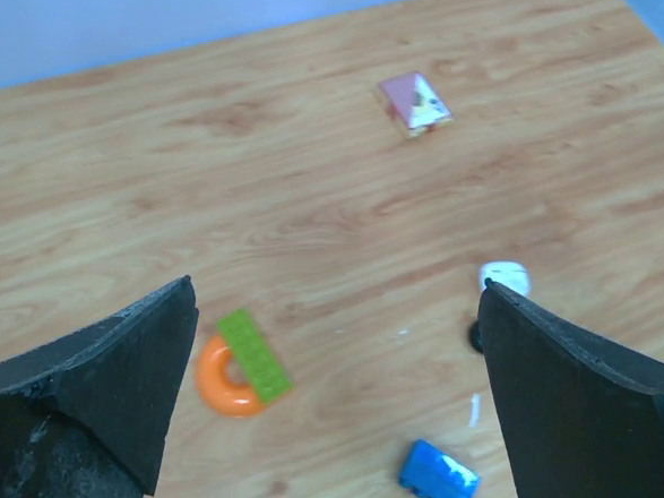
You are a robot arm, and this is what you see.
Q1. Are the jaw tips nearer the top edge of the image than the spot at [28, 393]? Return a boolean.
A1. True.

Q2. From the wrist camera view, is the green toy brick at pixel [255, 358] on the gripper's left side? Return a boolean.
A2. True

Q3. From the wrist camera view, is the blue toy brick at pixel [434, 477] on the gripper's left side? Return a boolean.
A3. False

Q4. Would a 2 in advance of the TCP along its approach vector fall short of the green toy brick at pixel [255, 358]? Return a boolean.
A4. True

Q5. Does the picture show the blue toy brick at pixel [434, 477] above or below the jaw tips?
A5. Below.

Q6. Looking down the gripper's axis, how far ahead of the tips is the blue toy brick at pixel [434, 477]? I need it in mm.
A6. 25 mm.

